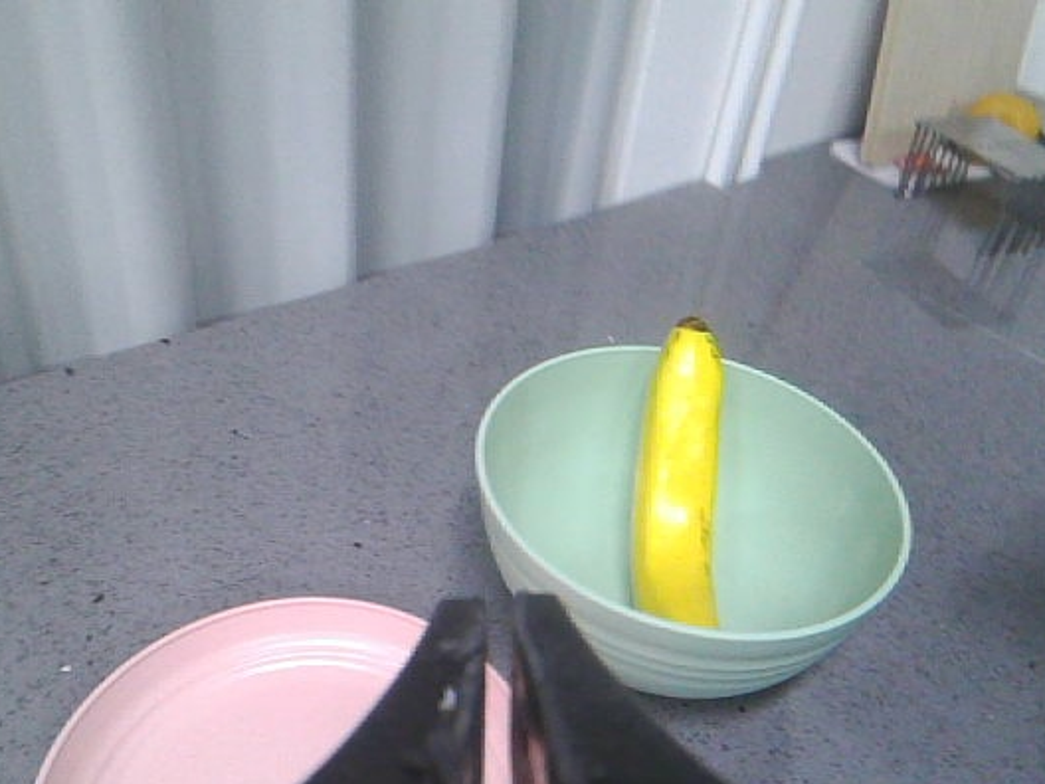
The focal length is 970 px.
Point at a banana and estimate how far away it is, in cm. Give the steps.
Position in the image: (675, 480)
Edge pixels: (635, 470), (714, 472)
Size in the image = sqrt((714 - 635)^2 + (472 - 470)^2) = 79 px
Real size: about 3.8 cm
Depth = focal length * real size / size in the image = 970 * 3.8 / 79 = 46.7 cm
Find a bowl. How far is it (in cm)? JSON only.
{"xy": [810, 533], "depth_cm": 48.5}
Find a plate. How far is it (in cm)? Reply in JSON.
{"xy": [212, 723], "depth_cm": 41.8}
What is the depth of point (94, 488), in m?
0.524
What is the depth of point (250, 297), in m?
0.703
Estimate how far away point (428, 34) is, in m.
0.669
